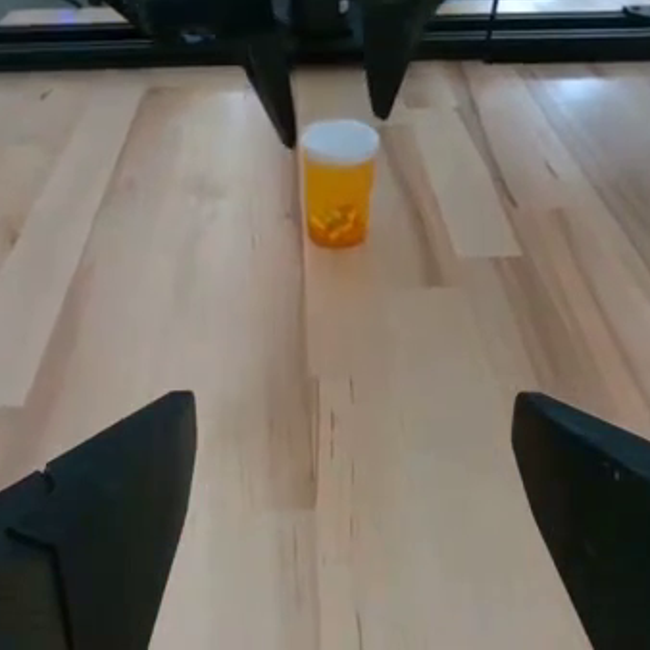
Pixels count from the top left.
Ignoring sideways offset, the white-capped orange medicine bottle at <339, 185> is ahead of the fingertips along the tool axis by 10.3 inches.
